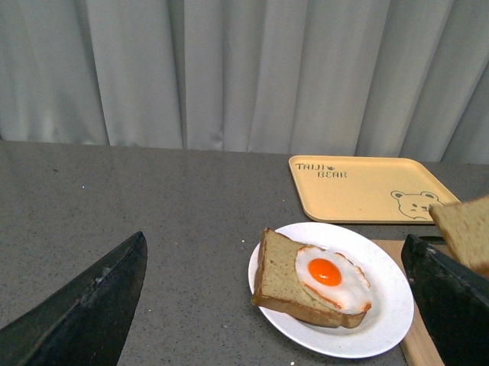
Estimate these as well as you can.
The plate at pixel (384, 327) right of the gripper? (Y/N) Y
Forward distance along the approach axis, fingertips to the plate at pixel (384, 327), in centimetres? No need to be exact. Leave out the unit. 14
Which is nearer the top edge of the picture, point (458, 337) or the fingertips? the fingertips
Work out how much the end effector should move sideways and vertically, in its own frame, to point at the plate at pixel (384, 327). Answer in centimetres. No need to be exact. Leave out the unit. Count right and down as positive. (15, 24)
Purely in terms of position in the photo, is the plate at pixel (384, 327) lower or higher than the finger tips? lower
